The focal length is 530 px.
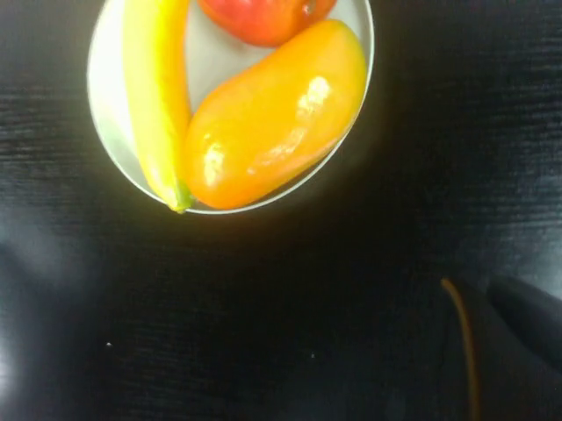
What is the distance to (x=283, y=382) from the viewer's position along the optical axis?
0.323 meters

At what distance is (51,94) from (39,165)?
4.9 centimetres

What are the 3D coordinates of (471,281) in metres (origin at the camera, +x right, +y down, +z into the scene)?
(0.110, 0.036, 0.294)

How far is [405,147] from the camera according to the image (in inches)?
11.99

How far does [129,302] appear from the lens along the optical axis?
1.146 ft

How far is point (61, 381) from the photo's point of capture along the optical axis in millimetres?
362

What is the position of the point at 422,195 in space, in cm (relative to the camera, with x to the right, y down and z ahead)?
(8.5, -1.2, 30.1)

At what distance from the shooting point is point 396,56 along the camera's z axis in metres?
0.308

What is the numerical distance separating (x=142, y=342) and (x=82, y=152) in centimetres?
13.3

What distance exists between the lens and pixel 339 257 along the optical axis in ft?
1.032

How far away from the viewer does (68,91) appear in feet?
1.174

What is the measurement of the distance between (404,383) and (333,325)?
0.167 ft

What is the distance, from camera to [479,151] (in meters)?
0.292

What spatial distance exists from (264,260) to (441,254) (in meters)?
0.104

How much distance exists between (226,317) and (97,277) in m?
0.094

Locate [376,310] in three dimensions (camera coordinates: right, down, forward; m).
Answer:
(0.060, 0.055, 0.309)

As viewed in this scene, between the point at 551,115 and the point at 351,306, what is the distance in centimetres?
15.1

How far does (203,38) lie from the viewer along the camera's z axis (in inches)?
13.01
